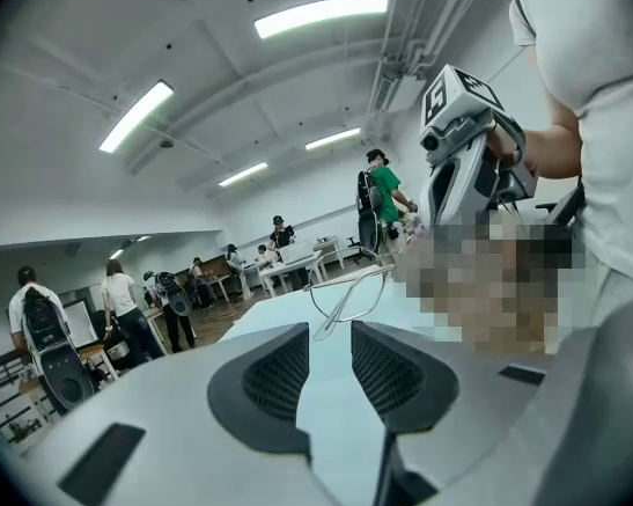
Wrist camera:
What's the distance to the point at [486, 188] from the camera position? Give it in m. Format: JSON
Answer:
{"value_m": 0.1}
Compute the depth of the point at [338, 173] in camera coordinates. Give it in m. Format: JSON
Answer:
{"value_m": 4.7}
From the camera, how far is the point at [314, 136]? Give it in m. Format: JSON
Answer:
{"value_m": 3.9}
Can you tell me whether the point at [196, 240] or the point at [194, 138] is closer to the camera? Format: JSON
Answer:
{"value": "point at [194, 138]"}
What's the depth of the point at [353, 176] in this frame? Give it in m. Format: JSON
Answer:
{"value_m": 4.7}
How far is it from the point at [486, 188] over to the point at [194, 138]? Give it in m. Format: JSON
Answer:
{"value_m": 4.1}
